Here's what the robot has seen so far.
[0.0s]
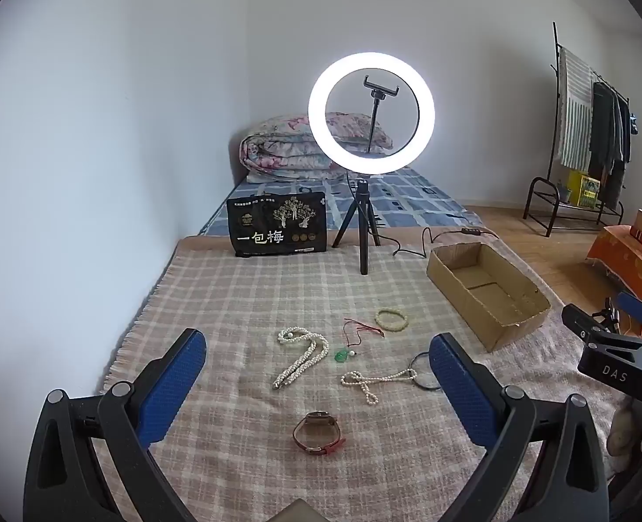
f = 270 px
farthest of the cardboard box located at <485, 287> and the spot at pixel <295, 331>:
cardboard box located at <485, 287>
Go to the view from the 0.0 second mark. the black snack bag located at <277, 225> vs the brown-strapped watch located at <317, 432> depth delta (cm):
33.5
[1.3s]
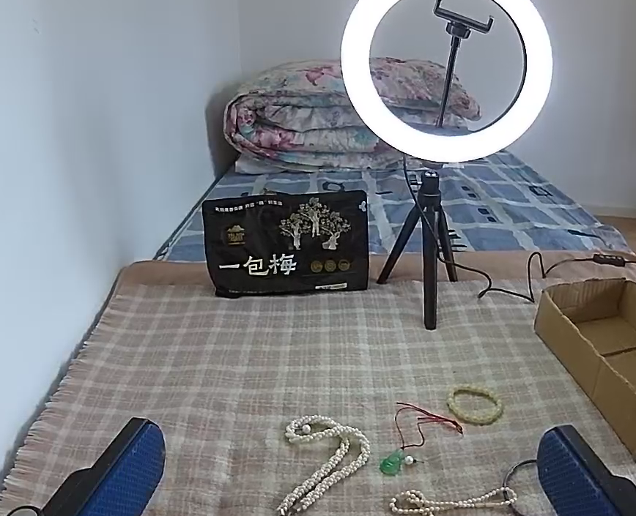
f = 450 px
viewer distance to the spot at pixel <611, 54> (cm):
148.8
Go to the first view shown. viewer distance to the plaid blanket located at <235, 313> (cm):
47.7
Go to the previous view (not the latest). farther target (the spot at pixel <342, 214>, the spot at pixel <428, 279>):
spot at pixel <342, 214>
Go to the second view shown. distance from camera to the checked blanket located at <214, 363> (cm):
52.1
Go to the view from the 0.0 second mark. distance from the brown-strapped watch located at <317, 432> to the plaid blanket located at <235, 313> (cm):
26.8
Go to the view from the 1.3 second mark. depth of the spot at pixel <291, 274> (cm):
65.0
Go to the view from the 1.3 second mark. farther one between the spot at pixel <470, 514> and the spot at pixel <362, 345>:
spot at pixel <362, 345>
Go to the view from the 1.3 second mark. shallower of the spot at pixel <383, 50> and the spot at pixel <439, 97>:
spot at pixel <439, 97>
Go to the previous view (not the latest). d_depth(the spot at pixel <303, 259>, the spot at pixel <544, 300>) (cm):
25.1
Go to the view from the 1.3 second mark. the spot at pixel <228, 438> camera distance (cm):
41.2
